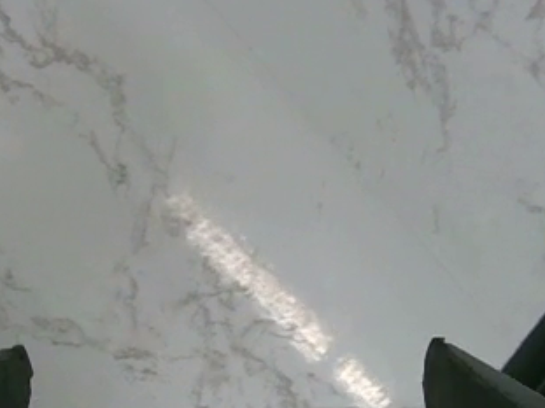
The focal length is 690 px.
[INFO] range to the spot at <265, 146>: 31.0cm
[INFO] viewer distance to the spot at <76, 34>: 28.5cm
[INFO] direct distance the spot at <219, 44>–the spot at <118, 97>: 5.2cm
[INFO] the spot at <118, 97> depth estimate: 28.9cm
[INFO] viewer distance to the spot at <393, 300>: 32.6cm
